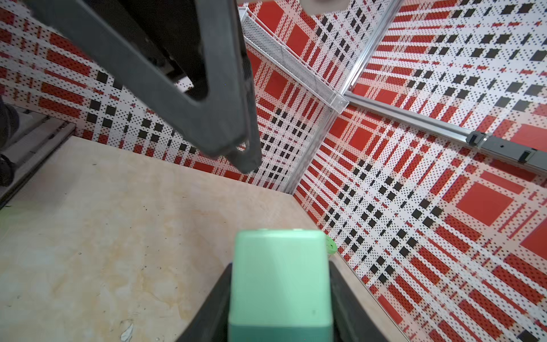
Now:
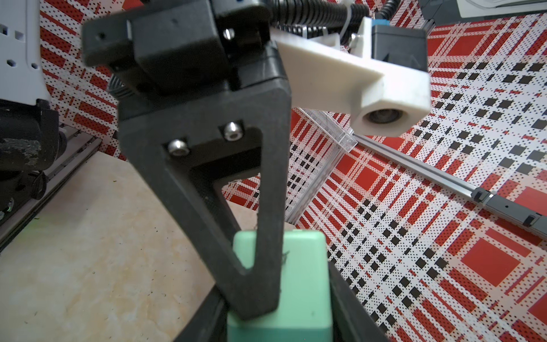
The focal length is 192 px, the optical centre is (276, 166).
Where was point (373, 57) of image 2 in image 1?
out of view
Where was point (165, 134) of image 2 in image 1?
moved
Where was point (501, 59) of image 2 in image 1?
out of view
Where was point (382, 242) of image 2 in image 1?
[378, 200]
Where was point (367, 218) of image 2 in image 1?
[362, 178]
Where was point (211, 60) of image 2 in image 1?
moved
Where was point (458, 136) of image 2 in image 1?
[453, 81]
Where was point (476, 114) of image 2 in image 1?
[472, 55]
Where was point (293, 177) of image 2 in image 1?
[286, 146]
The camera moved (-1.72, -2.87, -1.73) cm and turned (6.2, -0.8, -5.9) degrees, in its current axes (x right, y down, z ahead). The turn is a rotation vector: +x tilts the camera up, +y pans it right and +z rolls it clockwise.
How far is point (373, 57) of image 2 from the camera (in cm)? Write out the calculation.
Match in image 1: out of view, so can't triangulate
Estimated depth ≈ 9.4 cm
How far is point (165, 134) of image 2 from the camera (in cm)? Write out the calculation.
Match in image 1: it moved, so can't triangulate
Estimated depth ≈ 6.8 cm
